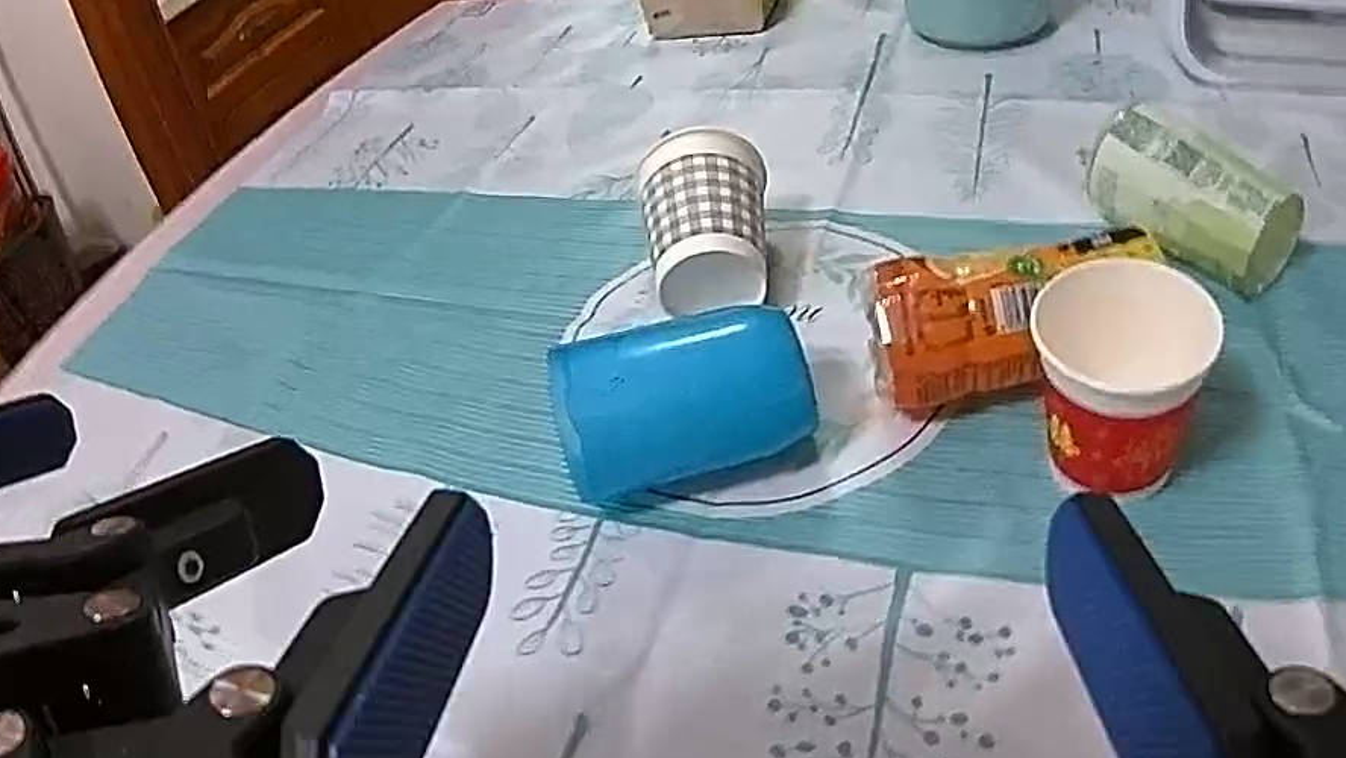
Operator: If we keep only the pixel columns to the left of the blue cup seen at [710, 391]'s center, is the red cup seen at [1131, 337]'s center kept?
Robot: no
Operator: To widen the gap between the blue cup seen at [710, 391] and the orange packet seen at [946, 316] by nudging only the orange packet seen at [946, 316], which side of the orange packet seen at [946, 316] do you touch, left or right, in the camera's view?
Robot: left
